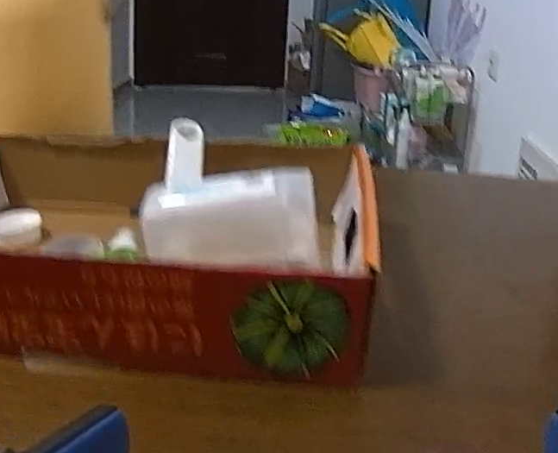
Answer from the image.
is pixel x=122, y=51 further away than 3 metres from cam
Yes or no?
yes

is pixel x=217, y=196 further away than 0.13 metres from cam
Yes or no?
yes

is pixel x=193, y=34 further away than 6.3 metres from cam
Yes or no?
no

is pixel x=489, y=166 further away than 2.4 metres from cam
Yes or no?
no

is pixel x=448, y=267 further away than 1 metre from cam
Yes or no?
no

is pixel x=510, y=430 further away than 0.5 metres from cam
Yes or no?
no

